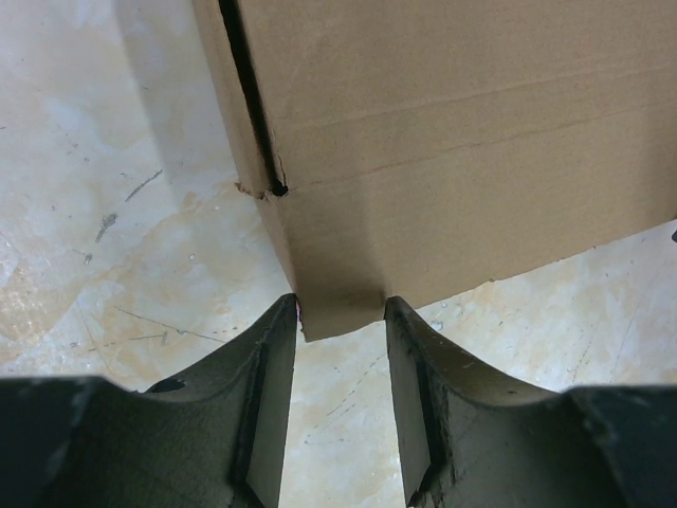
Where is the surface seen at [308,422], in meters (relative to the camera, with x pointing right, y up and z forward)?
(-0.019, -0.092, 0.224)

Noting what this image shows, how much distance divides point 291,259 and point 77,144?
0.103 m

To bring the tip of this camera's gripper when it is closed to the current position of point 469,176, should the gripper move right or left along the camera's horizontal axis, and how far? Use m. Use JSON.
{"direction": "right", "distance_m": 0.044}

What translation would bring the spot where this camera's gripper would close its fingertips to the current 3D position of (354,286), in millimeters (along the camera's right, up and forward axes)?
(3, 8, -2)

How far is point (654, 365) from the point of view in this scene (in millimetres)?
324

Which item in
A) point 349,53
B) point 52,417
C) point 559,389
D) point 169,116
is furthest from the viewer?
point 559,389

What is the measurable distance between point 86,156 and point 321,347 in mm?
138

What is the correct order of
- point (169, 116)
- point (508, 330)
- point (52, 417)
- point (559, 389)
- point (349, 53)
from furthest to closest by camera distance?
point (559, 389) → point (508, 330) → point (169, 116) → point (349, 53) → point (52, 417)

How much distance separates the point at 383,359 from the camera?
233 millimetres

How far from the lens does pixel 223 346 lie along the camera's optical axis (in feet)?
0.319

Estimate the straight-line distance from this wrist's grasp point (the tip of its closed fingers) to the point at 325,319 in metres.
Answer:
0.009

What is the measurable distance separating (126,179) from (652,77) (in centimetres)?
21.9

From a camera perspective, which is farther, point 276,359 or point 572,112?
point 572,112

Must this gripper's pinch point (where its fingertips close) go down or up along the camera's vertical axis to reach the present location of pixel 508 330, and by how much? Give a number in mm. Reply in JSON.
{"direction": "down", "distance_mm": 29}

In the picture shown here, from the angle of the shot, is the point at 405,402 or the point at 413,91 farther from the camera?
the point at 413,91

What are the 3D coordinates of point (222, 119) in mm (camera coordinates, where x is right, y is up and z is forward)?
(-53, 59, 180)

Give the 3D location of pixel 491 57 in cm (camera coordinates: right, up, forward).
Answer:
(5.1, 6.8, 14.1)

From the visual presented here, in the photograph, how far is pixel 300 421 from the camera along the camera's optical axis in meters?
0.223

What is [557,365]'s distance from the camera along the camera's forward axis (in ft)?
0.934

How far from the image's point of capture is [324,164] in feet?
0.433

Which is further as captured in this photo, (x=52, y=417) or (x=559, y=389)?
(x=559, y=389)

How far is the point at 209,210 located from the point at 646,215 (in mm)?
197

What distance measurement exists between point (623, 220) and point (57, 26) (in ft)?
0.798

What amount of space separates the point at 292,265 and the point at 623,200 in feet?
0.477

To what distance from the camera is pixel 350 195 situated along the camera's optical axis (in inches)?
5.39

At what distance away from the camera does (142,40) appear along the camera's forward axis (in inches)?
6.47

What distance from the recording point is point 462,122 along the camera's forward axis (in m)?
0.143
